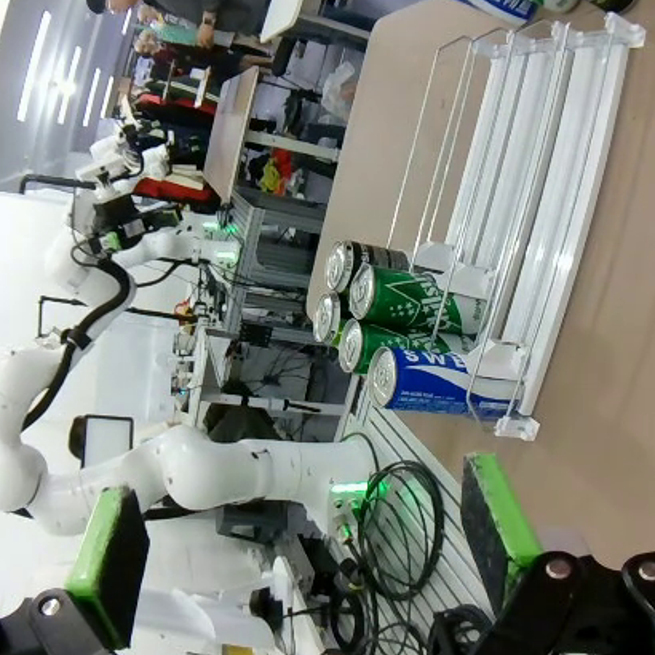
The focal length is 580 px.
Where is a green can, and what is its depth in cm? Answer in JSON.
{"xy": [393, 299], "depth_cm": 52.9}
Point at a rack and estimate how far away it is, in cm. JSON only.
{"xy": [531, 104], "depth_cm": 54.7}
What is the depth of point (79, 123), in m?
5.547
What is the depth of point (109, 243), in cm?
83.8
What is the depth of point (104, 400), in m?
3.608
